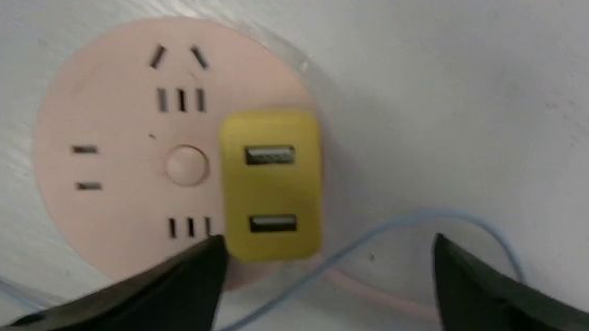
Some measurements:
Which object has less sideways clearance from the picture's right border, the round pink socket located at (133, 110) or the yellow plug located at (271, 149)?
[a] the round pink socket [b] the yellow plug
-> [b]
If the gripper moved sideways into the round pink socket located at (133, 110), which side of the gripper, left or right, would trail behind the contact, as the camera sees it?
[a] right [b] left
-> [a]
